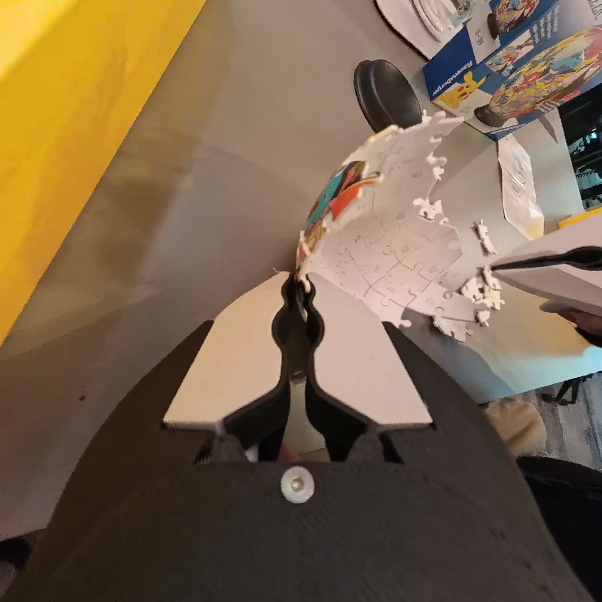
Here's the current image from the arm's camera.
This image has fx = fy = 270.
- Looking from the camera, how much further away is the spot at (503, 134) than the spot at (57, 497), in millimeters?
- 309 mm.
- In this picture, how far from the camera is the spot at (388, 251), in millimeters?
- It's 177 mm away.
- how about the spot at (124, 432), is it farther than 90 mm from the camera
- no
- Give me the depth of the spot at (206, 297). Measure in millimeters.
- Roughly 133 mm.
- Please report the distance between the lens and the spot at (273, 436). Measure in millimeters.
- 139 mm.
- For this image, determine the depth of the spot at (456, 322). Measure in millimeters.
- It's about 248 mm away.
